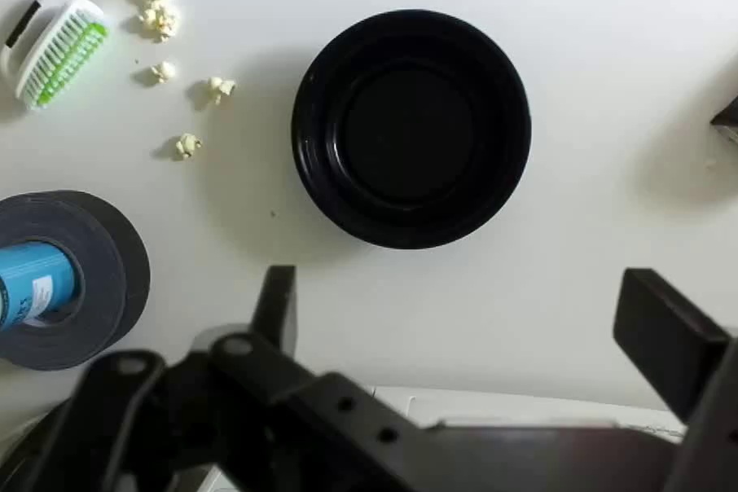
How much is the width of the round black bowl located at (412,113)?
~179 millimetres
